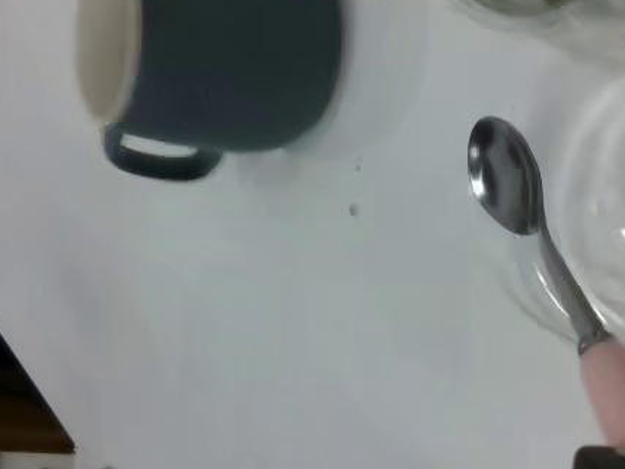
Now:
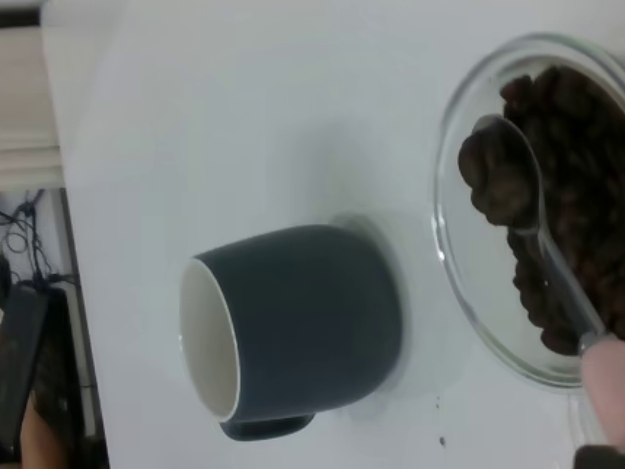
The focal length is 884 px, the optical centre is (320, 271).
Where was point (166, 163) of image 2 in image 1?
out of view
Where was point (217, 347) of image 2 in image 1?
[117, 41]
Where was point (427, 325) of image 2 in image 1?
[369, 72]
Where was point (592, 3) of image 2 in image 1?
out of view
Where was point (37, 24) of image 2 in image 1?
out of view
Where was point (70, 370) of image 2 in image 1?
out of view
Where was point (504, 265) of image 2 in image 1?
out of view
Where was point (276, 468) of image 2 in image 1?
[158, 238]
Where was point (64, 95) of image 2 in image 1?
out of view
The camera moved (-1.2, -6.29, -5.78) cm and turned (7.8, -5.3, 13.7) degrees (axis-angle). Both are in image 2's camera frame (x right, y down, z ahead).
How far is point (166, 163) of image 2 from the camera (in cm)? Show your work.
Match in image 1: out of view, so can't triangulate
Depth ~ 68.7 cm
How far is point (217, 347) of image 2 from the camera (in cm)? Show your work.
Match in image 1: (117, 41)
Lens distortion: small
With the camera's turn undone = (117, 41) rotated by (-7.8, 5.3, -13.7) degrees = (172, 210)
Parallax in y = 210 - 347 = -137 px
Pixels from centre = 210 - 271 = -61 px
Depth = (focal length * move down - pixels from centre * move ahead) / parallax = (884 * (-6.29) - (-61) * (-5.78)) / (-137) = (-5560.36 - 352.58) / (-137) = -5912.94 / (-137) = 43.2 cm
